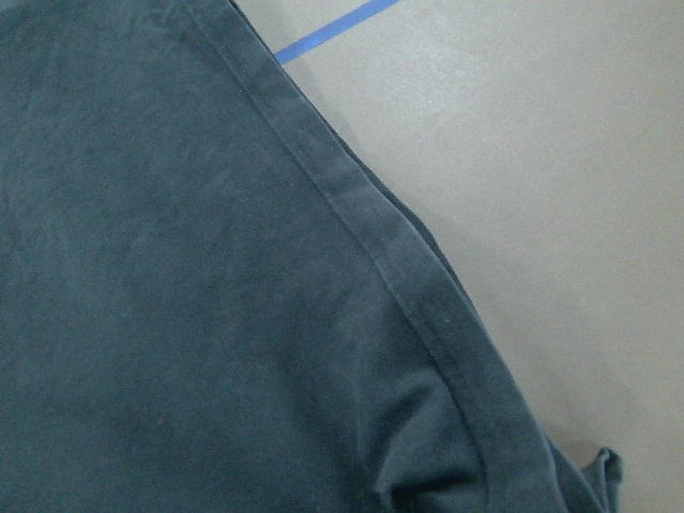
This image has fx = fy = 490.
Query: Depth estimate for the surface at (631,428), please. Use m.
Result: 0.187 m
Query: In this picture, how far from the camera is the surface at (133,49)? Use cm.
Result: 30.2 cm
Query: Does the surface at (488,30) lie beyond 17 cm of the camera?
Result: yes
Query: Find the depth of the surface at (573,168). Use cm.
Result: 22.1 cm
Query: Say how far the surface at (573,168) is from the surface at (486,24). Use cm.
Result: 9.1 cm
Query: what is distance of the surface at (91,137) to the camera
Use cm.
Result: 28.8 cm
